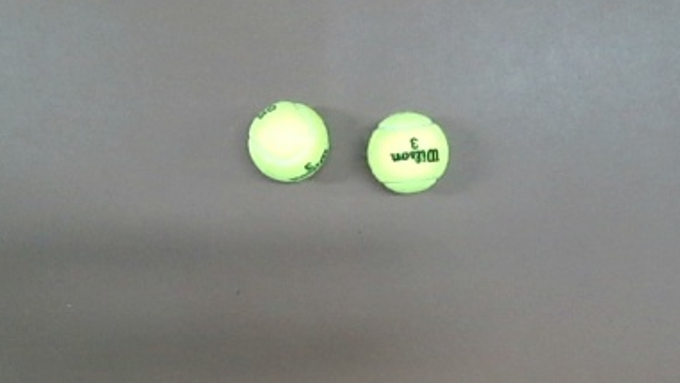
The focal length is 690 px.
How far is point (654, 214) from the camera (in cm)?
62.6
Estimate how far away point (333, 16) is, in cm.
60.2
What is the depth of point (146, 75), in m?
0.614
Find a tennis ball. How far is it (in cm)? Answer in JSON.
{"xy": [408, 152], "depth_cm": 56.0}
